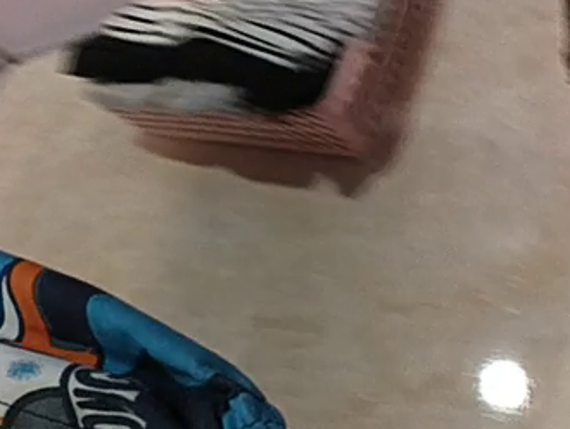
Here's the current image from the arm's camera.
Which is farther out, the surface at 158,123 or the surface at 468,317? -> The surface at 158,123.
Which is farther out, the surface at 470,182 or the surface at 297,196? -> The surface at 297,196.
depth of the surface at 536,18 -> 437 millimeters.
The surface at 470,182 is how far from the surface at 529,2? -> 174 millimeters.
Depth of the surface at 432,87 from the viewer? -> 459 millimeters.
Please compute the straight-line distance between the surface at 297,196 and the surface at 432,87. -> 141 millimeters.
Based on this photo, what's the distance between the surface at 158,123 and the surface at 536,18? -> 356 millimeters.
